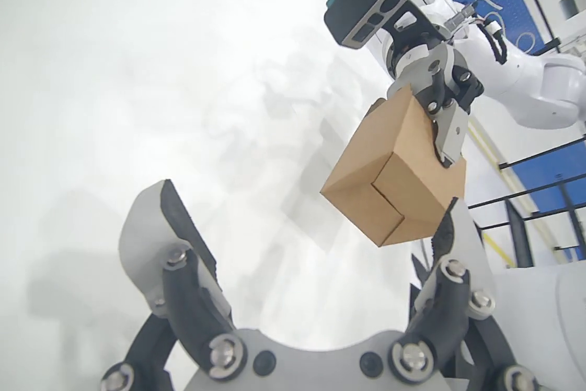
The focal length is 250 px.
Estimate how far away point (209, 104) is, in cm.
24.8
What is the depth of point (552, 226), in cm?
346.4
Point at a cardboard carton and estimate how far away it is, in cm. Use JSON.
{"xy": [389, 182], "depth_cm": 17.2}
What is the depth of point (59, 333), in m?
0.130
